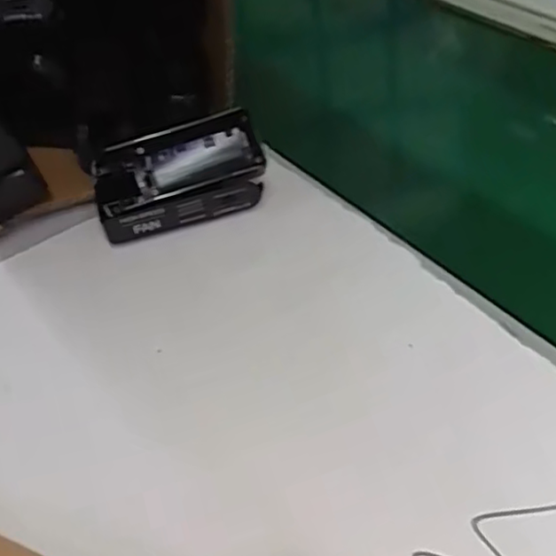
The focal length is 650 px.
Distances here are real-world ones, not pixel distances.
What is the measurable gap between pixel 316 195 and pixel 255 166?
0.045 meters

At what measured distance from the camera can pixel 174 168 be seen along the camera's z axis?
434 millimetres

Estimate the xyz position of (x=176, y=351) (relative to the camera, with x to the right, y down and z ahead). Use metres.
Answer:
(-0.071, 0.052, 0.458)

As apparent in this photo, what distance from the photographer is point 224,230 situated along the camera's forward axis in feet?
1.464

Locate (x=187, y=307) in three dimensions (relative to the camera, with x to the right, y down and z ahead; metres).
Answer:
(-0.063, 0.021, 0.455)

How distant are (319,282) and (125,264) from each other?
0.136 meters

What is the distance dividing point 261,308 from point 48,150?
0.714 feet

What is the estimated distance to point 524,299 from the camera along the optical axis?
435 millimetres

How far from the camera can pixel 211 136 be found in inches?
17.45

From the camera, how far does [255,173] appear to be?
0.429m

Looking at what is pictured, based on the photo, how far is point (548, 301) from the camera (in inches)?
16.80

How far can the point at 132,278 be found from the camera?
0.450m

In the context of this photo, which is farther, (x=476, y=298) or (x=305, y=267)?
(x=305, y=267)

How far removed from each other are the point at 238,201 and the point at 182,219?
0.129 ft

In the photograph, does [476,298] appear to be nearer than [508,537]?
No

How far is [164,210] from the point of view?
421 mm

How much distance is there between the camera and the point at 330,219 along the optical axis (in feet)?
1.401

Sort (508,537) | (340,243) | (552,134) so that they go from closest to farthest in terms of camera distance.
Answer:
(508,537) < (340,243) < (552,134)

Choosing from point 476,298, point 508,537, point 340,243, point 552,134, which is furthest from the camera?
point 552,134

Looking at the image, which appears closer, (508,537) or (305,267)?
(508,537)

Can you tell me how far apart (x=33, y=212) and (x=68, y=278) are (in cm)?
5.6

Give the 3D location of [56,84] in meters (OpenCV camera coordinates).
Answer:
(-0.170, -0.148, 0.495)

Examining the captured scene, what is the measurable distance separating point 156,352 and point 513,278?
0.825 feet
